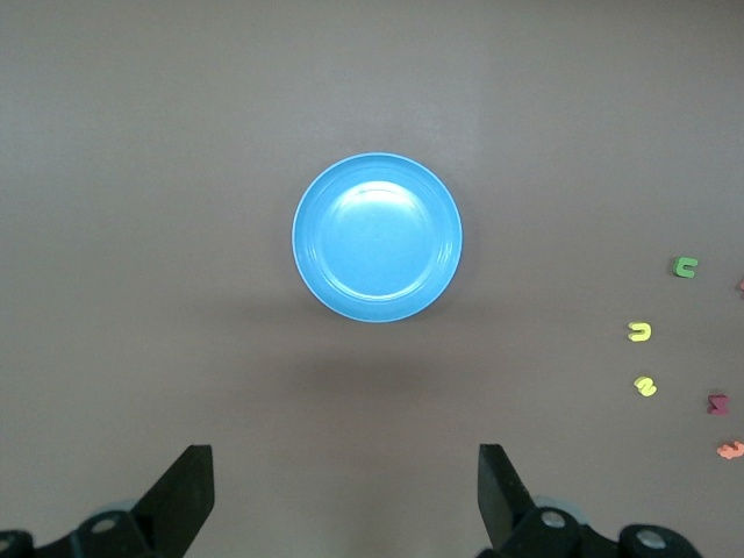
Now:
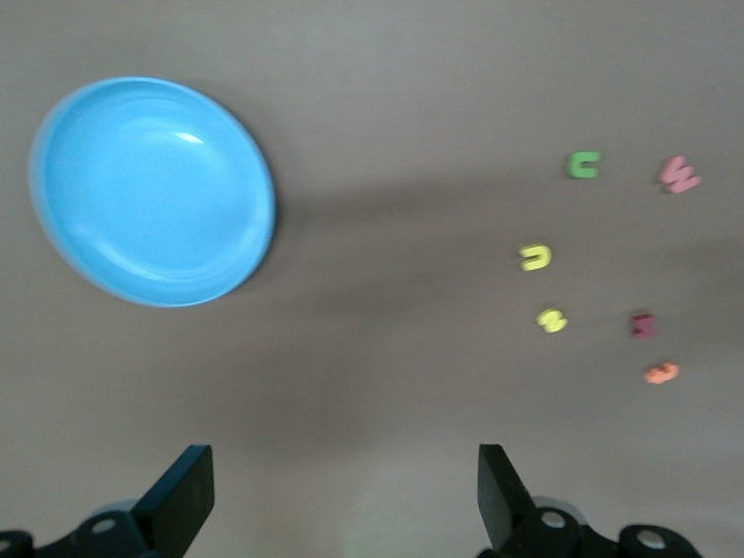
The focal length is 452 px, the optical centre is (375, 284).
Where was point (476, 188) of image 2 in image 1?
[603, 272]
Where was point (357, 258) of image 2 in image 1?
[505, 310]
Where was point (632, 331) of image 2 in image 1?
[709, 408]
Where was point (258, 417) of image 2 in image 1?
[393, 431]
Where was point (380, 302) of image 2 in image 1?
[515, 348]
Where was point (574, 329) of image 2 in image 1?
[663, 397]
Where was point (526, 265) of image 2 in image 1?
[632, 336]
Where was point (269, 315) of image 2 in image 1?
[426, 343]
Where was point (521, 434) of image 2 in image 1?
[607, 485]
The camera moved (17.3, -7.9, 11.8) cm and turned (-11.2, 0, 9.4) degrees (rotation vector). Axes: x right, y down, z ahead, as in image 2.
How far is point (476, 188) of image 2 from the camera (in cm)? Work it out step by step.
Match in image 1: (603, 272)
Lens distortion: small
Without the rotation = (603, 272) rotated by (11.2, 0, -9.4) degrees = (598, 143)
Shift in x = 598 - 476 = 122 px
Pixels from centre = 598 - 375 = 223 px
Depth = (focal length · move right - pixels from centre · move ahead) / shift = (452 · 17.3 - 223 · 11.8) / 122 = (7819.6 - 2631.4) / 122 = 5188.2 / 122 = 42.5 cm
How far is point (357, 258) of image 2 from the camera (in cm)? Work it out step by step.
Match in image 1: (505, 310)
Lens distortion: small
Without the rotation = (505, 310) rotated by (11.2, 0, -9.4) degrees = (502, 200)
Shift in x = 502 - 357 = 145 px
Pixels from centre = 502 - 375 = 127 px
Depth = (focal length · move right - pixels from centre · move ahead) / shift = (452 · 17.3 - 127 · 11.8) / 145 = (7819.6 - 1498.6) / 145 = 6321 / 145 = 43.6 cm
